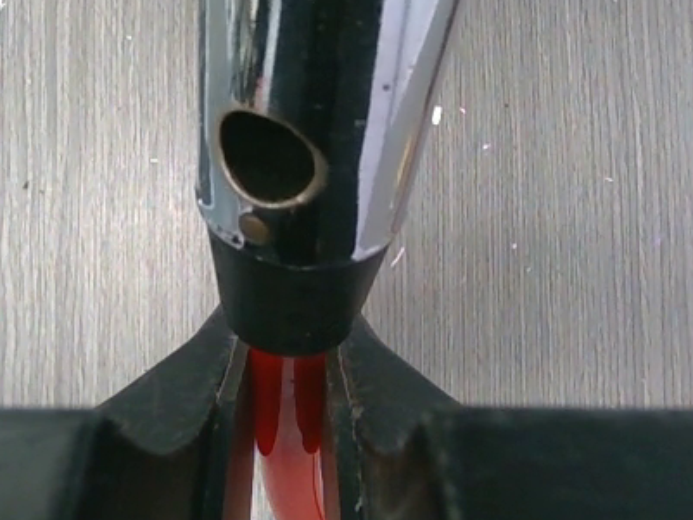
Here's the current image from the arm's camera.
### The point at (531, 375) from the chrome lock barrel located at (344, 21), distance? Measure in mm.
about 268 millimeters

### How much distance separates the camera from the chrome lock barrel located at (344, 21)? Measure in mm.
about 54 millimeters

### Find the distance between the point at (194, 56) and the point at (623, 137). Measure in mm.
about 191 millimeters

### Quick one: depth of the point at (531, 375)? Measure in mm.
about 301 millimeters

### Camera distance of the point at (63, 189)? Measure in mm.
about 284 millimeters

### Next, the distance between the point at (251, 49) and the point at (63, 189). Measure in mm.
about 254 millimeters

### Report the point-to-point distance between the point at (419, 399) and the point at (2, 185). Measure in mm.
about 256 millimeters

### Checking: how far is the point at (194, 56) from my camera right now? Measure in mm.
about 288 millimeters

